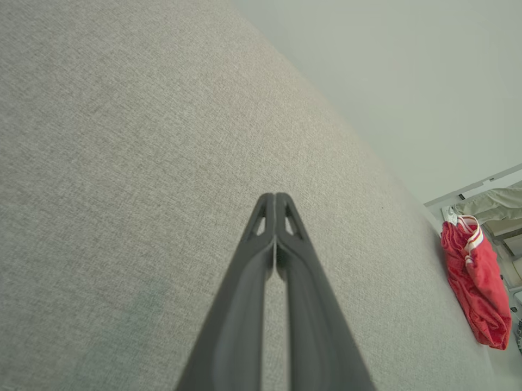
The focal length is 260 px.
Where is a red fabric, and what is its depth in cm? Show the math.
Location: (472, 258)
Endpoints: (459, 218), (494, 347)
Span in pixels = √((494 − 459)² + (347 − 218)²) = 134 px
Actual span ≈ 21.8 cm
Depth = focal length × actual span ÷ span in pixels = 260 × 21.8 ÷ 134 = 42.3 cm
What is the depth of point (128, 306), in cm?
14.0
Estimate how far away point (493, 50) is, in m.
0.575
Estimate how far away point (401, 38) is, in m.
0.613
